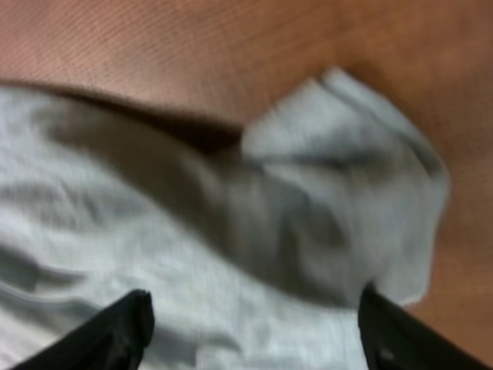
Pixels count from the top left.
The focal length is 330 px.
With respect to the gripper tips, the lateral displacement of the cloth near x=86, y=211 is 7.6 cm to the left.
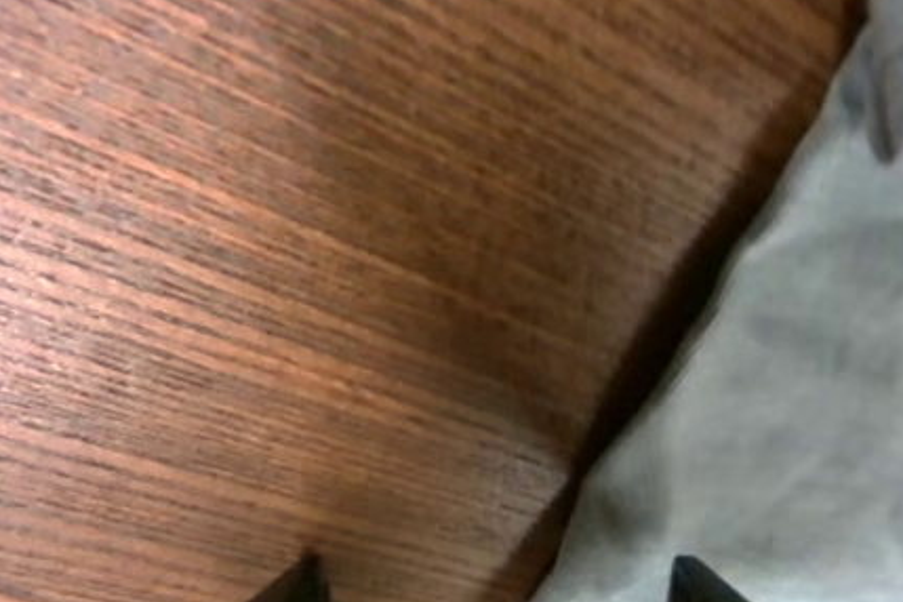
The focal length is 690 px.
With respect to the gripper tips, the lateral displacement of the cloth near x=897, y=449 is 5.9 cm to the right.
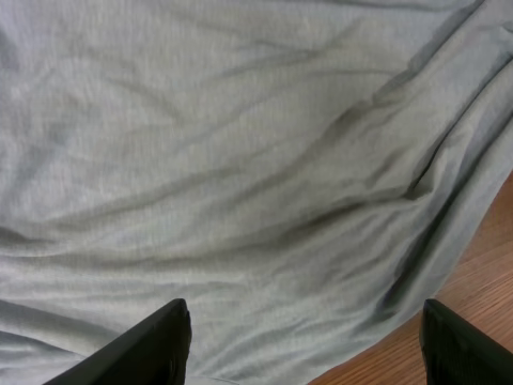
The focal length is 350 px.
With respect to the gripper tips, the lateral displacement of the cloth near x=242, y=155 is 3.9 cm to the left.
